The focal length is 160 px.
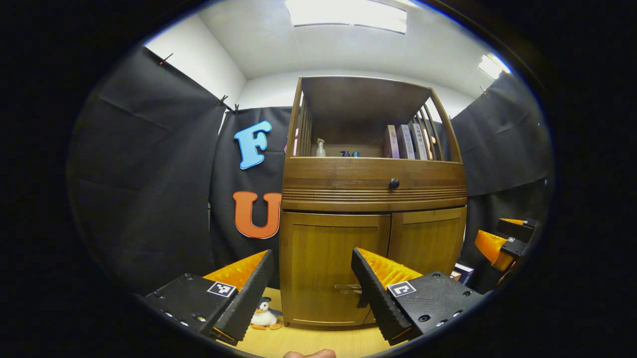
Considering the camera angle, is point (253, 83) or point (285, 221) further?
point (253, 83)

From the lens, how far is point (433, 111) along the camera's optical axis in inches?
40.13

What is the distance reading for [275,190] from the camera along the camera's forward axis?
86.1 centimetres

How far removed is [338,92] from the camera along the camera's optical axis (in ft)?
1.912

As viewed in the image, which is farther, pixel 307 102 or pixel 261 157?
pixel 261 157

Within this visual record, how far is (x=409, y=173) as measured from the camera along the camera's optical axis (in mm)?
359

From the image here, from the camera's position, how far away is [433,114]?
1.019 meters

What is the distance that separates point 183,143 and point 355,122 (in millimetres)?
879

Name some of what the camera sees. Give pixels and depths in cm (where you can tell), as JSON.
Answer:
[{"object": "dark knob", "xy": [393, 183], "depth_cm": 34.8}, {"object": "small toy penguin", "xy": [264, 316]}, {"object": "shoe cabinet", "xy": [373, 184], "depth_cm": 36.0}]

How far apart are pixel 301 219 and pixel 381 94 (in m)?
0.660

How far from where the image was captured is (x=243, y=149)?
882 millimetres

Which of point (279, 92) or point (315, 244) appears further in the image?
point (279, 92)

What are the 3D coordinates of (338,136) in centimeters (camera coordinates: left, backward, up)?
(-10.8, -79.0, 25.7)

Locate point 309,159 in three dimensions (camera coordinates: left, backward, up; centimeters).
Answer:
(2.1, -38.1, 5.6)

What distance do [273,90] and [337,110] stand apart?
1.060 metres

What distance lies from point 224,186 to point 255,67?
1.560 meters

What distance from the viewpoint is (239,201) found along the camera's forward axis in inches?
32.75

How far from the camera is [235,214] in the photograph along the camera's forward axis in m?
0.823
